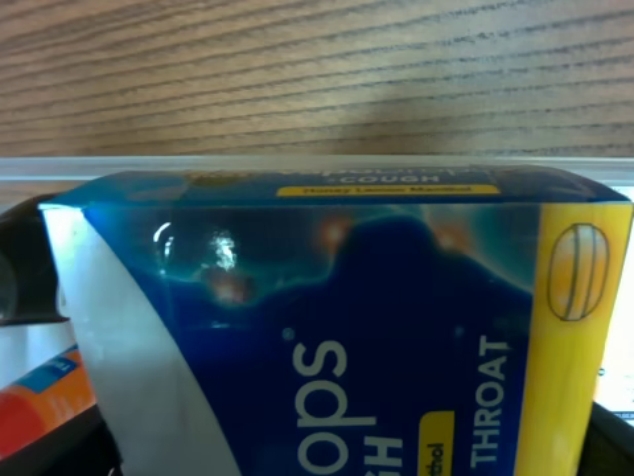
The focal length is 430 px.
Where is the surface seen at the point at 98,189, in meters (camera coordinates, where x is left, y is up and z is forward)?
(0.032, 0.007, 0.065)

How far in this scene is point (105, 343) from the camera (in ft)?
0.213

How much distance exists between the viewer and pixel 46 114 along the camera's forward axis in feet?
0.742

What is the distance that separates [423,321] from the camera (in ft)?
0.191

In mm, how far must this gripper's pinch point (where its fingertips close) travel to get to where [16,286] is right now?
129

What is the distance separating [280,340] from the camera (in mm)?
61

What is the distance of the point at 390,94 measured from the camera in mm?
185

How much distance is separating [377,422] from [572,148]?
0.525 ft

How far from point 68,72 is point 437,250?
22.9cm

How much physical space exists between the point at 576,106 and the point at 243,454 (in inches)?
7.02

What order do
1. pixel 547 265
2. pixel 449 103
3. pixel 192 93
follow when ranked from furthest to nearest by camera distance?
pixel 192 93 > pixel 449 103 > pixel 547 265

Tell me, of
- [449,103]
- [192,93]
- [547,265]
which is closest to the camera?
[547,265]

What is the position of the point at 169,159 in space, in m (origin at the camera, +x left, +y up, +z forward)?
(0.072, 0.039, 0.216)

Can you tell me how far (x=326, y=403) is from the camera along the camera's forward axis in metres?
0.064

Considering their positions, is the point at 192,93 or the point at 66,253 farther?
the point at 192,93

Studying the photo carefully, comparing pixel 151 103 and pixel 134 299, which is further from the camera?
pixel 151 103

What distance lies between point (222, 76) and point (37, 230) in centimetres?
10.0

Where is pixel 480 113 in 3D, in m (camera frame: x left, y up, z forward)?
(-0.070, 0.053, 0.178)

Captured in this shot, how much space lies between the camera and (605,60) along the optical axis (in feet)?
0.533

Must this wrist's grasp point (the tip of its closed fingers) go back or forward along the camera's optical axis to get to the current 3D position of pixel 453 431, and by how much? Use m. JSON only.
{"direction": "back", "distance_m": 0.032}

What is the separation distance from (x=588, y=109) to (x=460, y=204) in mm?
155

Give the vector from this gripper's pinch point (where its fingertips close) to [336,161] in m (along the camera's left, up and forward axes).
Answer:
(-0.003, 0.069, 0.102)

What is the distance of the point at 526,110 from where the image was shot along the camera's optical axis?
17.3 cm

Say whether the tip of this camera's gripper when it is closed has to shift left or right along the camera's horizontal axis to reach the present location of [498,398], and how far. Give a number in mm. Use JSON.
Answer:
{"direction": "right", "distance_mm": 21}

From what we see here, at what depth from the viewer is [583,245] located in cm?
5.4

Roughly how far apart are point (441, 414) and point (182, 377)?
0.039 m
